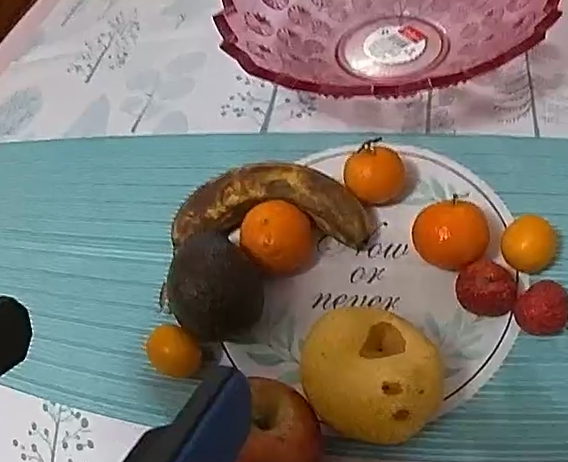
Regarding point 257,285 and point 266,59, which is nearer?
point 257,285

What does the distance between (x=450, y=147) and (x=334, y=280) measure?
13.1 centimetres

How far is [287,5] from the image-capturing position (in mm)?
466

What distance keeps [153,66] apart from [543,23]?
1.204 ft

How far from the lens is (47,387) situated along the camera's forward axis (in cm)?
34.9

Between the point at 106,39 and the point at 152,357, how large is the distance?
0.414m

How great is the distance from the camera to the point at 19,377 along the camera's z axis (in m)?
0.360

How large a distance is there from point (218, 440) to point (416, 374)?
0.503 feet

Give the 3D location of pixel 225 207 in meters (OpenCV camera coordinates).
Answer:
(-0.039, -0.015, 0.360)

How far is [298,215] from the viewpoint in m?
0.334

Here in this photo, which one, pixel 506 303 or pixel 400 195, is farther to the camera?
pixel 400 195

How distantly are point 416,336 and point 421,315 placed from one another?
2.02 inches

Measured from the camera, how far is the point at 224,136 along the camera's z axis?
0.434m

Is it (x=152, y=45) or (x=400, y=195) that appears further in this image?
(x=152, y=45)

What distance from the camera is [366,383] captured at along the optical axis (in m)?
0.237

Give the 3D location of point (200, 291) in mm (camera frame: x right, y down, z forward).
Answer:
(-48, 33, 300)

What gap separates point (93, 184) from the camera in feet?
1.460

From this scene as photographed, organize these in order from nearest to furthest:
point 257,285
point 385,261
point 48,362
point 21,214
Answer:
point 257,285
point 385,261
point 48,362
point 21,214

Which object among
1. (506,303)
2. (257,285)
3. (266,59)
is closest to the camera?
(506,303)

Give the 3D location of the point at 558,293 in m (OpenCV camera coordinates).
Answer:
(0.146, 0.035, 0.263)

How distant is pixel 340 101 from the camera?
0.424 m

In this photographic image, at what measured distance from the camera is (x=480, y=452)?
0.837ft

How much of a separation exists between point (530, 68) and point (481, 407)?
11.11 inches
